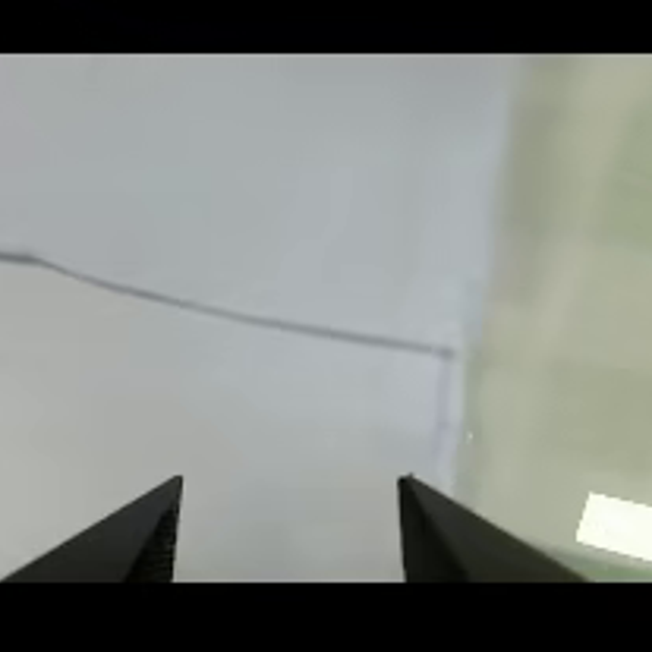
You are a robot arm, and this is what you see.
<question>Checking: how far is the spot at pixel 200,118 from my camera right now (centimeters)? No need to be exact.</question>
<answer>23cm</answer>
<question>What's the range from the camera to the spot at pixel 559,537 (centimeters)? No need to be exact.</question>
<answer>26cm</answer>
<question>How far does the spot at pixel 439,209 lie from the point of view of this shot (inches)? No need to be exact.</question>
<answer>9in</answer>
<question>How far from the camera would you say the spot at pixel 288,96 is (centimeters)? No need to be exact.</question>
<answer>22cm</answer>
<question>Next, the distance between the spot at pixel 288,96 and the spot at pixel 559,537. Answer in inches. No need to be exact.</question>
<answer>7in</answer>
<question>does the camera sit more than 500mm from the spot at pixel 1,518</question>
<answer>no</answer>
